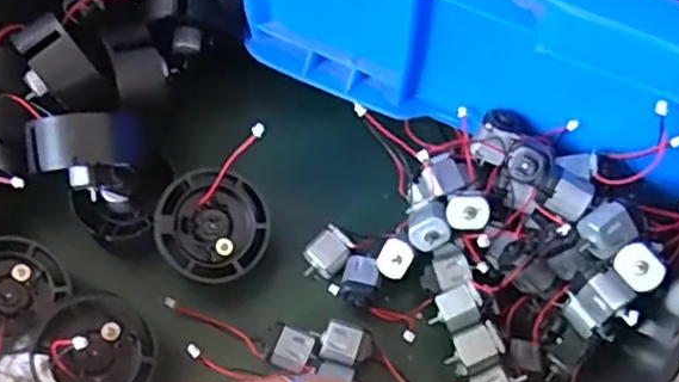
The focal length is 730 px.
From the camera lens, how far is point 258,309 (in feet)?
1.25

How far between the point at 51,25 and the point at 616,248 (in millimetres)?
268

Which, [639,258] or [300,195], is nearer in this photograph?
[639,258]

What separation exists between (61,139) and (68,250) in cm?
8.2

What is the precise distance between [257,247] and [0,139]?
137 mm

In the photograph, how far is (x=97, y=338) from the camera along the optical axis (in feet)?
1.05

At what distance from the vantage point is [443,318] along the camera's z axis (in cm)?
32.6

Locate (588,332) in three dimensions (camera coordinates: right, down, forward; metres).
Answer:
(0.106, 0.061, 0.309)

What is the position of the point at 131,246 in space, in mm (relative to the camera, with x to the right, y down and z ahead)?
(-103, 28, 357)

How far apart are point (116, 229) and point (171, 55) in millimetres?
94

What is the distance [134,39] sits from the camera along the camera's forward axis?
1.178 feet

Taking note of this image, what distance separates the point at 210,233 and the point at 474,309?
0.13 metres

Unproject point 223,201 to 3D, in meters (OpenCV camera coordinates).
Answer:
(-0.057, 0.006, 0.355)

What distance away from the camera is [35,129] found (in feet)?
1.05

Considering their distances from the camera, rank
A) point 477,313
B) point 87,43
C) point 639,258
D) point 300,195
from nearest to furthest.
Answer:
point 639,258 → point 477,313 → point 87,43 → point 300,195

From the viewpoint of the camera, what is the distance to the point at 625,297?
290 mm

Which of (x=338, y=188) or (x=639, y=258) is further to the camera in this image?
(x=338, y=188)

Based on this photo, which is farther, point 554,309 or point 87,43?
point 87,43

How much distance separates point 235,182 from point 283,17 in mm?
93

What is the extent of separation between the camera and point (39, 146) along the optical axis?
1.056ft

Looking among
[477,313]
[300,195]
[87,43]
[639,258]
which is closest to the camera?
[639,258]

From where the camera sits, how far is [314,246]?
358 mm

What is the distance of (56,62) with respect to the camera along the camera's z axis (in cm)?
34.6
